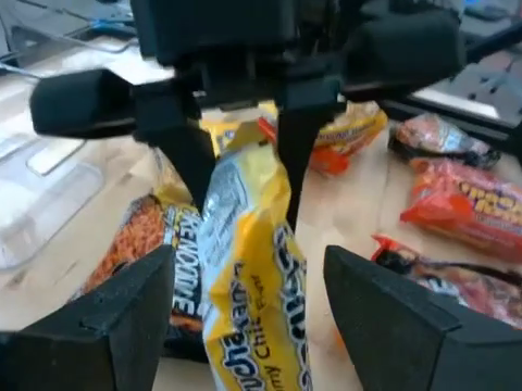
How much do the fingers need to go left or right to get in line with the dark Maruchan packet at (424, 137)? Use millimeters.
right by 258

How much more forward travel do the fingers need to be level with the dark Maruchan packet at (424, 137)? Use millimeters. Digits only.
361

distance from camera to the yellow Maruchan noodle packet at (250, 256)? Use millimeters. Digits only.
110

